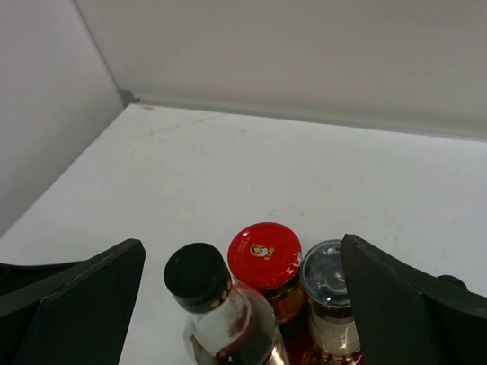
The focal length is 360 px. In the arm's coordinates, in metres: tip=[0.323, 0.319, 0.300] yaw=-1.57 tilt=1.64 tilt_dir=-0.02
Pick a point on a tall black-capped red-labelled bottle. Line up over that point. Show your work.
Tall black-capped red-labelled bottle: pixel (232, 337)
Going straight down, the gripper lands at: (280, 350)
Offset right in the picture ≈ -0.024 m
Offset up in the picture ≈ -0.003 m
Picture right, in the arm's axes = (cos(yaw), sin(yaw)) = (cos(-1.57), sin(-1.57)) = (0.001, -1.000)
Picture up, in the arm's axes = (-sin(yaw), cos(yaw)) = (1.000, 0.001)
Move = offset right × picture right + offset up × picture up = -0.024 × (0.001, -1.000) + (-0.003) × (1.000, 0.001) = (-0.003, 0.024) m
New position = tip + move = (0.323, 0.319) + (-0.003, 0.024) = (0.320, 0.343) m
Length of the move = √((-0.003)² + 0.024²) = 0.024 m
Lined up already (within 0.02 m)? 0.024 ≥ 0.02, so no
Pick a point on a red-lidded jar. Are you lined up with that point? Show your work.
Red-lidded jar: pixel (264, 253)
Going straight down, the gripper lands at: (280, 350)
Offset right in the picture ≈ -0.010 m
Offset up in the picture ≈ 0.090 m
Picture right, in the arm's axes = (cos(yaw), sin(yaw)) = (cos(-1.57), sin(-1.57)) = (0.001, -1.000)
Picture up, in the arm's axes = (-sin(yaw), cos(yaw)) = (1.000, 0.001)
Move = offset right × picture right + offset up × picture up = -0.010 × (0.001, -1.000) + 0.090 × (1.000, 0.001) = (0.090, 0.010) m
New position = tip + move = (0.323, 0.319) + (0.090, 0.010) = (0.413, 0.329) m
Length of the move = √(0.090² + 0.010²) = 0.091 m
Lined up (within 0.02 m)? 0.091 ≥ 0.02, so no
